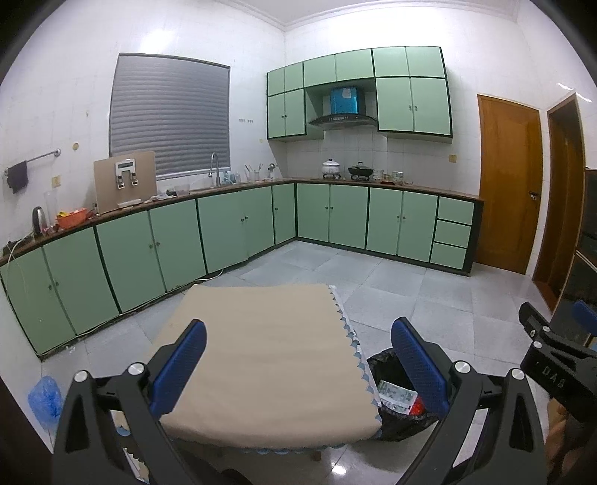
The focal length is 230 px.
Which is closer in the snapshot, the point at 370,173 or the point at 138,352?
the point at 138,352

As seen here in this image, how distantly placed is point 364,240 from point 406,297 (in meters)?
0.953

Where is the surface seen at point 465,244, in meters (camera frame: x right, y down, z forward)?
(1.607, -0.089, 1.779)

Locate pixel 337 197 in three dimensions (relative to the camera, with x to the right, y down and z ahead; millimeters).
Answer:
(432, -627, 2458)

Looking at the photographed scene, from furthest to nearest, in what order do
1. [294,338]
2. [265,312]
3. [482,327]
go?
1. [482,327]
2. [265,312]
3. [294,338]

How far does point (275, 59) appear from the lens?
8.236 feet

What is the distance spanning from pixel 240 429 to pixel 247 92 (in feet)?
10.533

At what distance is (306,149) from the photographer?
119.35 inches

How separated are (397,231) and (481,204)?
935mm

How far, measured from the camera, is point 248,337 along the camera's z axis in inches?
23.07

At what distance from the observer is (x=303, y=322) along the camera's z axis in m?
0.650

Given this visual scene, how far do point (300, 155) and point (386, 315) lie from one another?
256.5 centimetres

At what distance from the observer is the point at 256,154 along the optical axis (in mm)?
2775

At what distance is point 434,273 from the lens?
1956mm

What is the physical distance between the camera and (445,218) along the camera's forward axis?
184.0 centimetres

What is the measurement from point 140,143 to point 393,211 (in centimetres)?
255.8

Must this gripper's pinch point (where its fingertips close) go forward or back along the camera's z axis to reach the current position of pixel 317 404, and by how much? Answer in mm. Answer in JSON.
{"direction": "forward", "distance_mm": 258}

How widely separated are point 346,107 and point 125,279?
2799 millimetres

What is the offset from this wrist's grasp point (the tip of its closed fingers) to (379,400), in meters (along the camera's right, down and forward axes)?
(0.170, 0.273, 0.257)

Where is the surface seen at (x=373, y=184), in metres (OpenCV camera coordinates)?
(0.761, -0.704, 2.179)

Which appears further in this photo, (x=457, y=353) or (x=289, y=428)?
(x=457, y=353)

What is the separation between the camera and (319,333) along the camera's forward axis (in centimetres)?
60.1

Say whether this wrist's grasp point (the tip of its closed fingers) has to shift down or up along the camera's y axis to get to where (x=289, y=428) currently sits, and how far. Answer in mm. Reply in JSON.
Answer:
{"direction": "down", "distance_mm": 292}

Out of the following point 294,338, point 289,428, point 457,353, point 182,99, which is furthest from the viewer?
point 182,99

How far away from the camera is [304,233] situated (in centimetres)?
288.7

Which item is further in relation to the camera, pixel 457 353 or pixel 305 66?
pixel 305 66

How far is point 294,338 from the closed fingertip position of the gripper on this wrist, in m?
0.492
